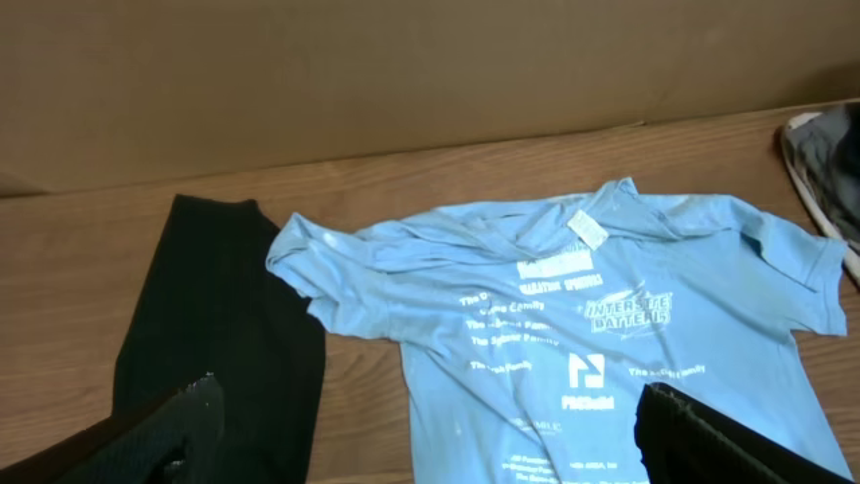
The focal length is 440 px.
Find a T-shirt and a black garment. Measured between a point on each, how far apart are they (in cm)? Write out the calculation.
T-shirt: at (539, 321), depth ~ 50.1 cm
Black garment: at (222, 323), depth ~ 49.2 cm
Offset in the image plane ~ 36.0 cm
Depth offset = 50.1 - 49.2 = 0.9 cm
Total distance = sqrt(offset in the image plane**2 + depth offset**2) = sqrt(36.0**2 + 0.9**2) = 36.0 cm
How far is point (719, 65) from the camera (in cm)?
51.0
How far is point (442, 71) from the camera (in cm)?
45.8
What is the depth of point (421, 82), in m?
0.468
